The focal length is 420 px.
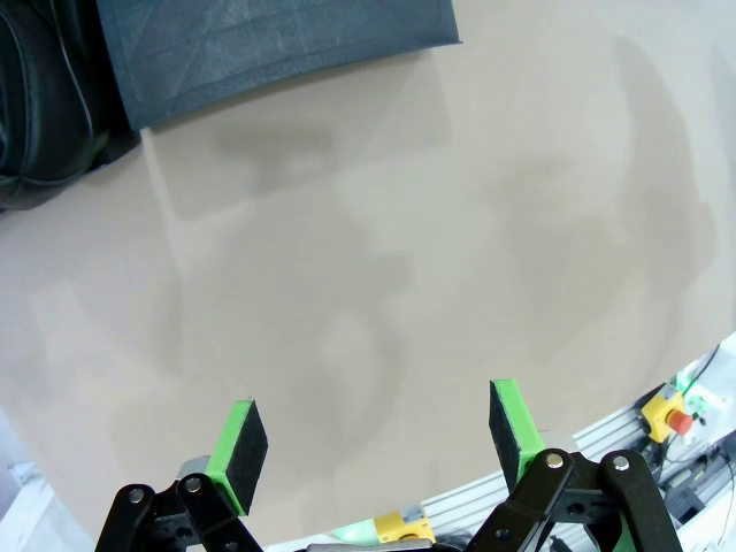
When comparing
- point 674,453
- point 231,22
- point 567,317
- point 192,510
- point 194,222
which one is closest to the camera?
point 192,510

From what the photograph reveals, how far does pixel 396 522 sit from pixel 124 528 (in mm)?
517

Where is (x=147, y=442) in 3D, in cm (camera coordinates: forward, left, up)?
(31.9, 19.9, -14.3)

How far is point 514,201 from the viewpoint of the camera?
33.3cm

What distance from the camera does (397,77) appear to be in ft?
0.96

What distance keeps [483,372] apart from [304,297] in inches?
6.90

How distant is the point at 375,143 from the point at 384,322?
0.14 m

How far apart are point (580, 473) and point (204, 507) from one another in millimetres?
92

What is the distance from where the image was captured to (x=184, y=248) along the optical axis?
0.29 metres

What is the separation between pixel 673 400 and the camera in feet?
1.83

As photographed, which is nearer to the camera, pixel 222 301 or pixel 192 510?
pixel 192 510

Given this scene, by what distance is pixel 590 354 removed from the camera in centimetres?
38.8

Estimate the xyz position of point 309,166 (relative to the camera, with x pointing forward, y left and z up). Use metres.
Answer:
(0.296, 0.044, 0.085)

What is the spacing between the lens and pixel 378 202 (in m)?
0.31

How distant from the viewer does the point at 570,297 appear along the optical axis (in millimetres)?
365

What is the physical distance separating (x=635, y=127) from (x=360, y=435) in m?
0.40

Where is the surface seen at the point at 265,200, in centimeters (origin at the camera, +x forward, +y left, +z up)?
(29.6, 7.6, 6.0)

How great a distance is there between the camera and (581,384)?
1.297ft

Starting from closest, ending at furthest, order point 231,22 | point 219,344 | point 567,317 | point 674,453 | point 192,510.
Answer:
1. point 192,510
2. point 231,22
3. point 219,344
4. point 567,317
5. point 674,453

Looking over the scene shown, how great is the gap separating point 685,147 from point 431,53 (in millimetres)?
318

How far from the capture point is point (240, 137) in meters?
0.28

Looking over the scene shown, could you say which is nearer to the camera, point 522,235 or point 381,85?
point 381,85

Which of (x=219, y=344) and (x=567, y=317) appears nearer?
(x=219, y=344)
